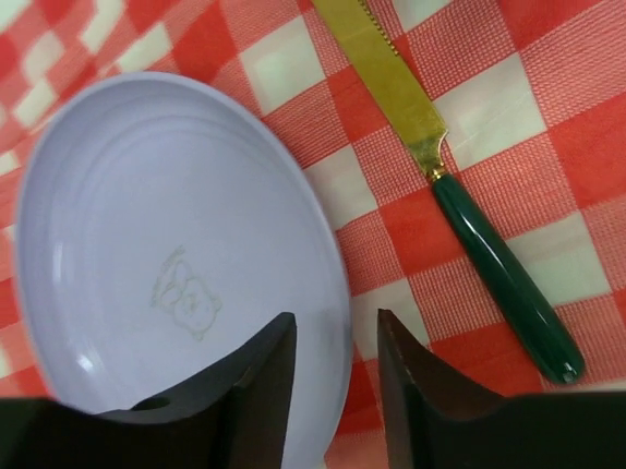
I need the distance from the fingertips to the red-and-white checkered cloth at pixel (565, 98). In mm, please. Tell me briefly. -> 102 millimeters in a straight line.
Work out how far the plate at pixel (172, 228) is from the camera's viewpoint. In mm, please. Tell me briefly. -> Its depth is about 208 millimeters.
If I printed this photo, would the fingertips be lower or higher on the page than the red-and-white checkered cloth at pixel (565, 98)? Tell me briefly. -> The fingertips are lower in the photo.
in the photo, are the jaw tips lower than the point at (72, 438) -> Nope.
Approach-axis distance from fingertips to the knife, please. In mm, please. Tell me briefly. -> About 72 millimeters.
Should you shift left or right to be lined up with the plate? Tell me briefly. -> The plate? left.
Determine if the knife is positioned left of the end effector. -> Nope
